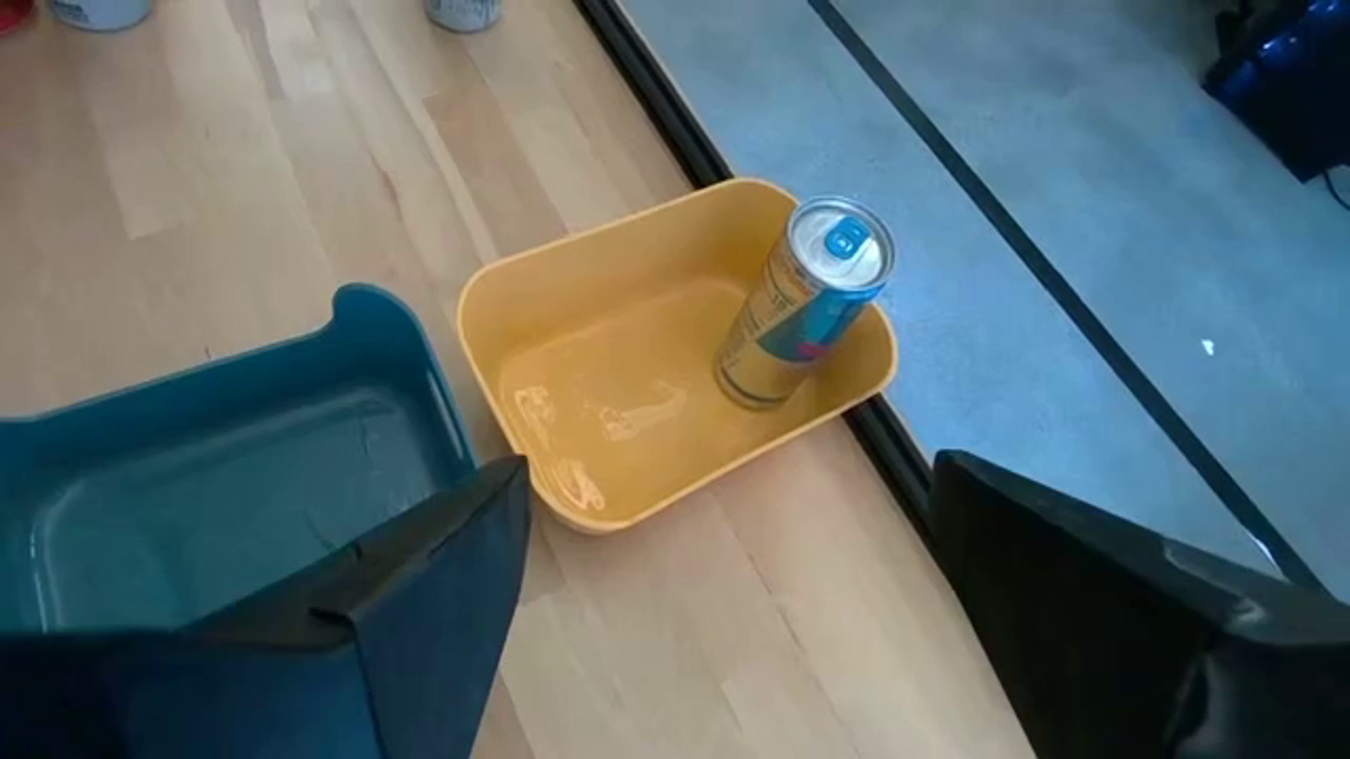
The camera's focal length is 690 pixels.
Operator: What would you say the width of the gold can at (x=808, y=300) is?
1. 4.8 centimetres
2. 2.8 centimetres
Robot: 1
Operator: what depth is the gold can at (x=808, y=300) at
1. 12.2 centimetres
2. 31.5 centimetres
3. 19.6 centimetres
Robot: 2
